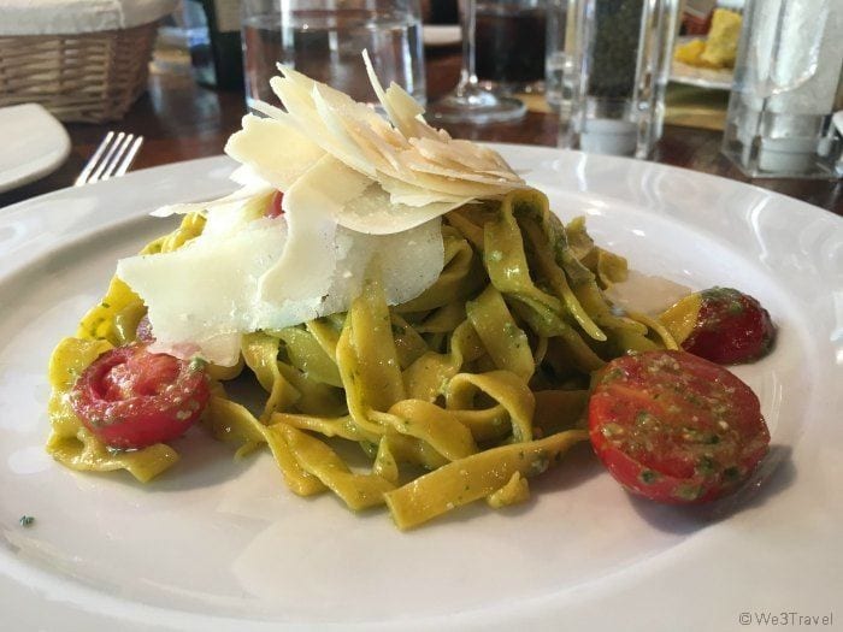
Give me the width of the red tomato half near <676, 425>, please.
roughly 34 mm

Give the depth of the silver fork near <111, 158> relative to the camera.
roughly 383 mm

